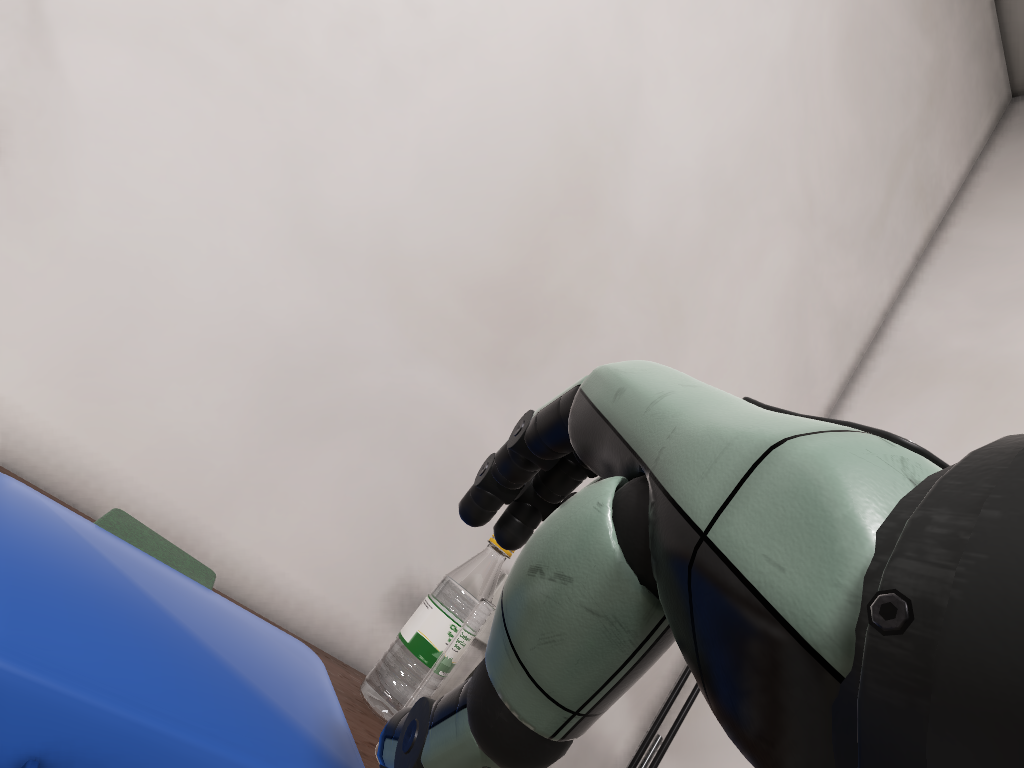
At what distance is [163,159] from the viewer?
452mm

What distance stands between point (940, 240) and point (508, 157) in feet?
3.731

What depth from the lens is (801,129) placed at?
0.918 m

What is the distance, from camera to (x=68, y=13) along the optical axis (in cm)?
41.1

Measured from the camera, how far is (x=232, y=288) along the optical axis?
0.489 m

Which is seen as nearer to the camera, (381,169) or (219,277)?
(219,277)

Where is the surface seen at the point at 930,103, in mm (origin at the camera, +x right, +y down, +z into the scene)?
(916, -614, 1150)

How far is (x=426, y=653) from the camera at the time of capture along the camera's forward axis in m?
0.531

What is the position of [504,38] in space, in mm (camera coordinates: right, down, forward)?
(-9, -399, 606)

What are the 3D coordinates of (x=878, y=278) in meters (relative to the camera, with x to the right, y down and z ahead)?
(0.775, -0.223, 1.111)

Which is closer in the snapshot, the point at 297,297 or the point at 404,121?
the point at 297,297

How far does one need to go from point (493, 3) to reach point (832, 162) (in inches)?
28.60

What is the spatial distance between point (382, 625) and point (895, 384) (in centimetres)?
102.4

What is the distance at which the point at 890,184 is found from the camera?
43.16 inches

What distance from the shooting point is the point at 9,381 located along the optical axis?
41.5 cm

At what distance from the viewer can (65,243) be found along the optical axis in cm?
42.4

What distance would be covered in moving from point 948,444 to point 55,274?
1.211 metres

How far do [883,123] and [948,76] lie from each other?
0.312 meters

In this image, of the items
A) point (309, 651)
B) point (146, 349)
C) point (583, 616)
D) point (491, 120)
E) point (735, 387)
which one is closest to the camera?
point (583, 616)

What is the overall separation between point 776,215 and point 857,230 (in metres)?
0.273

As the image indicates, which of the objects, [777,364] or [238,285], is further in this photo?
[777,364]

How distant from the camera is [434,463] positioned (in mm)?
616

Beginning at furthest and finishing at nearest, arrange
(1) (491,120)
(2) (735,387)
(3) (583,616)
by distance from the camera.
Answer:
1. (2) (735,387)
2. (1) (491,120)
3. (3) (583,616)
